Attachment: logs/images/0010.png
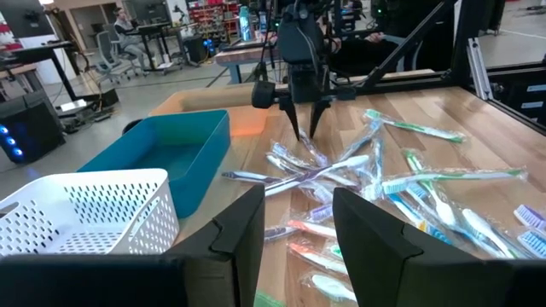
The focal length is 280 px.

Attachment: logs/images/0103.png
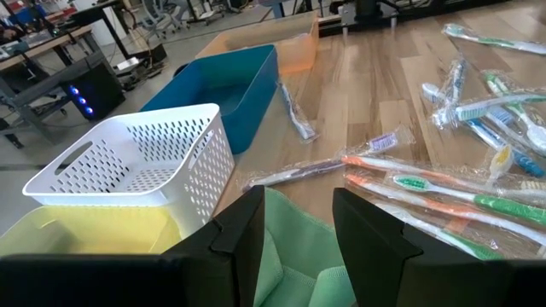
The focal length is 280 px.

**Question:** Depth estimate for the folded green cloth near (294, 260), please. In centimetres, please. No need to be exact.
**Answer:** 24 centimeters

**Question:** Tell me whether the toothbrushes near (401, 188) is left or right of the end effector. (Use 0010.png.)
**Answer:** right

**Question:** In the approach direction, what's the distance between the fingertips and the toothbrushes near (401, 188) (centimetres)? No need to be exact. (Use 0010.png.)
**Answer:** 22 centimeters

